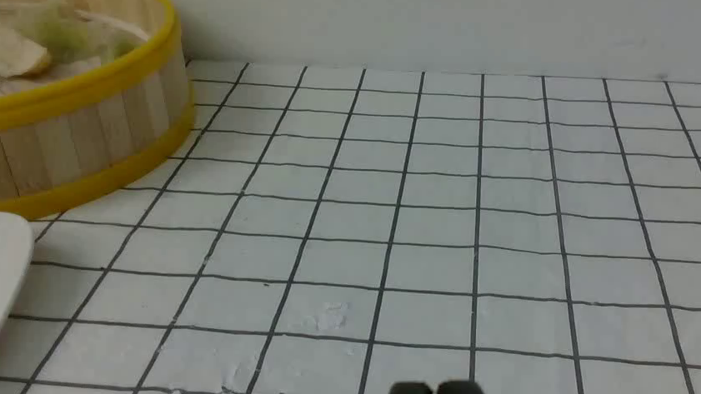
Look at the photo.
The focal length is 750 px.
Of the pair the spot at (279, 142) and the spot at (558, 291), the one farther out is the spot at (279, 142).
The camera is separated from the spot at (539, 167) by 0.49 m.
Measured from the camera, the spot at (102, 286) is 0.40 m away.
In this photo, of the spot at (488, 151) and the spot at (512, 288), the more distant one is the spot at (488, 151).
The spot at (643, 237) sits 0.42 m from the camera.
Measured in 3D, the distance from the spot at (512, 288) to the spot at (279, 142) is 0.21 m.
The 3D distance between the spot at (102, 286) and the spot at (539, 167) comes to 0.27 m.
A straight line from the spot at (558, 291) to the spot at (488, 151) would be 0.15 m long.
